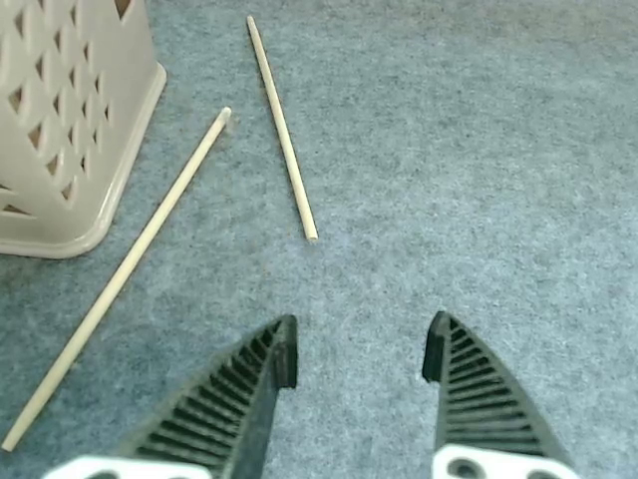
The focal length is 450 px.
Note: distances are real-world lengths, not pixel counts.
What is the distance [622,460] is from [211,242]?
0.649 ft

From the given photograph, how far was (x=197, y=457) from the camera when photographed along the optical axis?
3.06 inches

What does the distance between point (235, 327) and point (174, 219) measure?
66mm

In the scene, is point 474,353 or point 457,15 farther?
point 457,15

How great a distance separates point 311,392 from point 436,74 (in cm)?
22.9

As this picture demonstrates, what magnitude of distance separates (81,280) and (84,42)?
3.91 inches

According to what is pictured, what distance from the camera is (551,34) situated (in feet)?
1.15

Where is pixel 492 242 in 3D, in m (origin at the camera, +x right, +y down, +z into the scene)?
(0.084, 0.001, 0.232)

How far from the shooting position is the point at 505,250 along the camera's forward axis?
0.754 ft

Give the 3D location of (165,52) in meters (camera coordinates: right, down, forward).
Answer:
(-0.106, -0.121, 0.292)

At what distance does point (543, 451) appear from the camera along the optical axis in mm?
75

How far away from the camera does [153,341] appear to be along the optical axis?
18.7cm

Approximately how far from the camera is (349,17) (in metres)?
0.34

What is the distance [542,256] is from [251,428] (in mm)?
191

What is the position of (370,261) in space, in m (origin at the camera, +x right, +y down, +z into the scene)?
(0.020, 0.011, 0.219)

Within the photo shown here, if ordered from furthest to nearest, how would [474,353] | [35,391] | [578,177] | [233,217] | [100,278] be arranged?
[578,177], [233,217], [100,278], [35,391], [474,353]

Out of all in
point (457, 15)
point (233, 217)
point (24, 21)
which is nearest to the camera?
point (24, 21)

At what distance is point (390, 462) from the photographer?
0.562 ft

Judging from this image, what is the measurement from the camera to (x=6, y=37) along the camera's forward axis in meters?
0.13

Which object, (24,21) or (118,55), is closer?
(24,21)

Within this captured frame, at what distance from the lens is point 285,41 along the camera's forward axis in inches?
12.27

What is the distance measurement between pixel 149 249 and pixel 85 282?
0.097 ft
